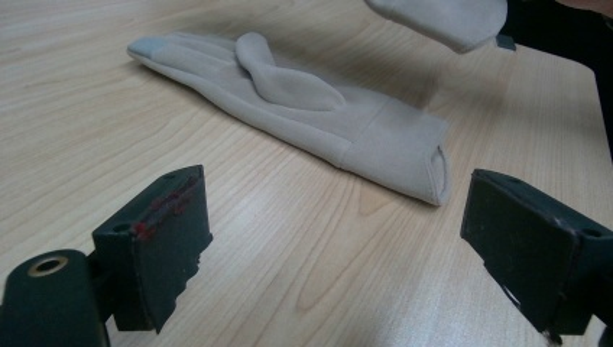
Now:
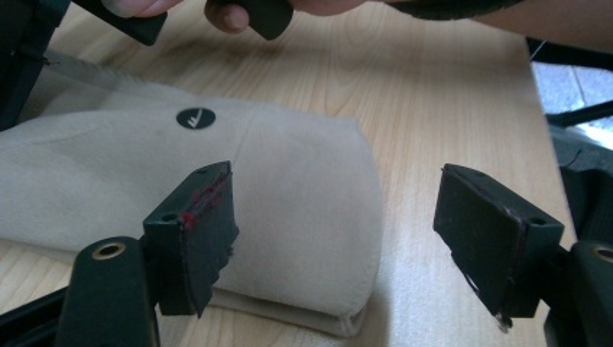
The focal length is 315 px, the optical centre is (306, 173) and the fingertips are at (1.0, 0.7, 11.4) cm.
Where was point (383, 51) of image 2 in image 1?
[476, 82]
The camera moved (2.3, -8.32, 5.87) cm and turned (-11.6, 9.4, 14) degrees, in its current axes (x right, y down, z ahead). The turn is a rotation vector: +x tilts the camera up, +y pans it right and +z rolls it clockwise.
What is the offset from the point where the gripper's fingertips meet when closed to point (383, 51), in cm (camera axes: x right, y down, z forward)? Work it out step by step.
Match in image 1: (476, 82)
Lens distortion: small
Without the rotation = (476, 82) rotated by (11.6, -9.4, -14) degrees = (392, -18)
Disparity in y = -18 - 51 = -69 px
Pixels from centre = -18 - 173 = -191 px
Depth = (focal length × move down - pixels from centre × move ahead) / disparity = (315 × (-8.32) - (-191) × 5.87) / (-69) = (-2620.8 - (-1121.17)) / (-69) = -1499.63 / (-69) = 21.7 cm
Right of the camera = (x - centre x) × depth / focal length = (383 - 306) × 21.7 / 315 = 5.3 cm
Down from the camera = (y - centre y) × depth / focal length = (51 - 173) × 21.7 / 315 = -8.4 cm
From the fingertips = (right, down, depth) - fingertips = (5.3, -8.4, 21.7) - (1.0, 0.7, 11.4) = (4.3, -9.1, 10.3) cm
If I closed now, would that point be between the fingertips? no
